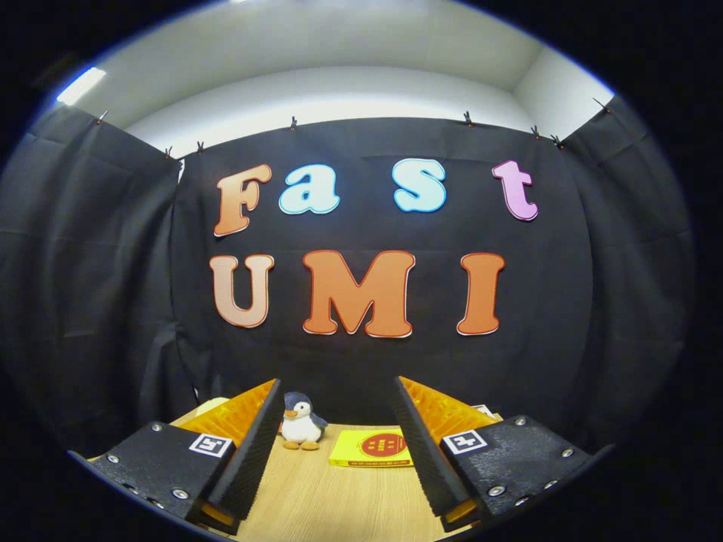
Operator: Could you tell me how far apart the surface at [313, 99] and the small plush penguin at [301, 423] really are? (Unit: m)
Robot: 1.470
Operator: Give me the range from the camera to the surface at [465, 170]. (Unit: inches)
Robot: 30.8
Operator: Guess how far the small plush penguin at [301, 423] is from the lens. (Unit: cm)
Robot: 55.1
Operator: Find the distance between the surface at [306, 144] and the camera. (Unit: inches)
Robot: 33.7
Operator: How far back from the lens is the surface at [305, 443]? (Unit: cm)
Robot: 52.2
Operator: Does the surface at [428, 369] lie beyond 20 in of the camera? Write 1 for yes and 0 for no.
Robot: 1
